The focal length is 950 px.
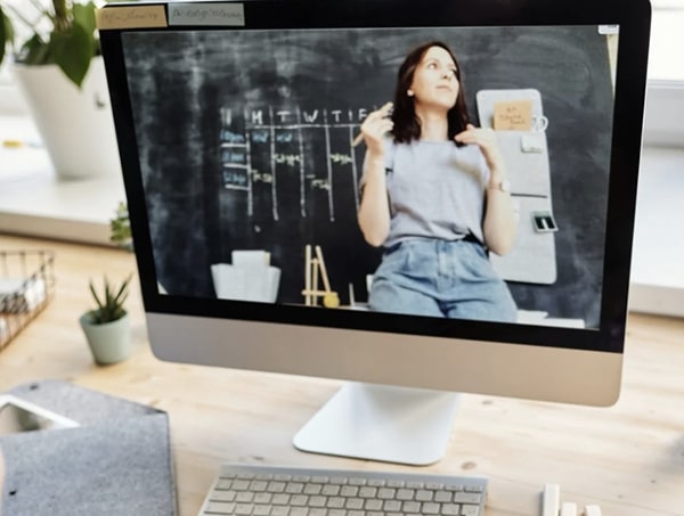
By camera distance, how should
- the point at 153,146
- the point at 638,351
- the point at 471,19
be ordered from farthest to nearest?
the point at 638,351
the point at 153,146
the point at 471,19

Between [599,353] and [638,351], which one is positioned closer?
[599,353]

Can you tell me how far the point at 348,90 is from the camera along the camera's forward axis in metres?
0.91

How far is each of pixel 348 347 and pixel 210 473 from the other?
0.64 feet

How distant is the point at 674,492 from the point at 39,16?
1379mm

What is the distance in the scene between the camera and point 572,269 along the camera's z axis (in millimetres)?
895

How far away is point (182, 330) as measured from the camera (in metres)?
1.07

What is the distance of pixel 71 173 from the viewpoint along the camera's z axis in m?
1.80

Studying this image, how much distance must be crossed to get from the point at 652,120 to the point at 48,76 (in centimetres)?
100

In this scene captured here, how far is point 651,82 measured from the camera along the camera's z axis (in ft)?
4.55

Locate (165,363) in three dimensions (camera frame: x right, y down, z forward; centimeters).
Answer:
(-23, 14, 123)

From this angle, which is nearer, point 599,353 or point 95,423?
point 599,353

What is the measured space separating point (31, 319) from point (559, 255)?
2.70ft

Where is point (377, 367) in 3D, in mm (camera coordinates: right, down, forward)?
(38, 116, 1002)

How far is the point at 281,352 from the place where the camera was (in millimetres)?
1035

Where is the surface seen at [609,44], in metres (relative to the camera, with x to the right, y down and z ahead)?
(0.23, -0.18, 0.82)

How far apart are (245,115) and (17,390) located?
493 mm

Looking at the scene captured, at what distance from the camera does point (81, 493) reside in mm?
947

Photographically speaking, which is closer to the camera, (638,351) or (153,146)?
(153,146)

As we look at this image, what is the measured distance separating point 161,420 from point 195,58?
41cm

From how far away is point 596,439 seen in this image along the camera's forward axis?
101cm

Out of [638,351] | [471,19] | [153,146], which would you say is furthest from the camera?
[638,351]

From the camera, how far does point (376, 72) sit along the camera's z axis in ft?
2.94
